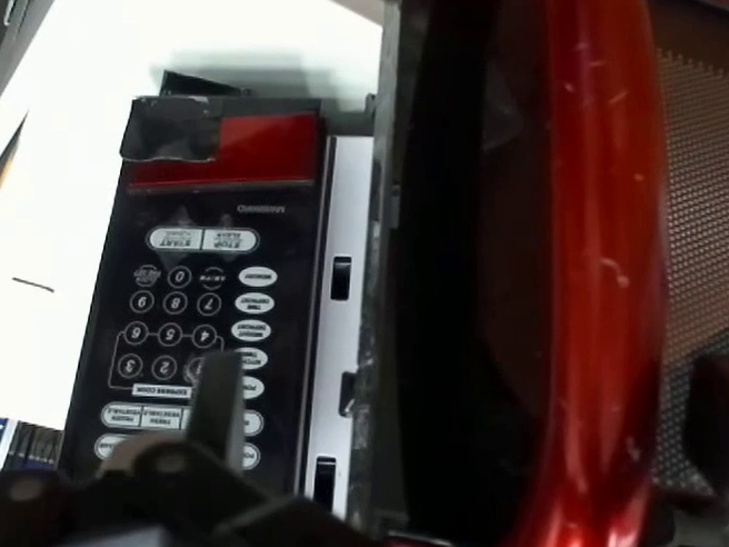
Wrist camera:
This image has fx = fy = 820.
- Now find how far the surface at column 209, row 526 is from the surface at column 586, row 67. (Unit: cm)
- approx. 11.5 cm
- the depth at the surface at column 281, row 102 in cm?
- approx. 39.3 cm
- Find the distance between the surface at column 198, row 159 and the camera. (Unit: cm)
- approx. 37.6 cm
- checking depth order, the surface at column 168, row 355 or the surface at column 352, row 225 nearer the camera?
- the surface at column 168, row 355
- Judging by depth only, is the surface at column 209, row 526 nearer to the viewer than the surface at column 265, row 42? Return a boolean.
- true
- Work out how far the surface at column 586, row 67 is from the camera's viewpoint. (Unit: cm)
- approx. 16.3 cm
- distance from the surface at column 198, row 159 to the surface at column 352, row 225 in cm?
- approx. 7.9 cm
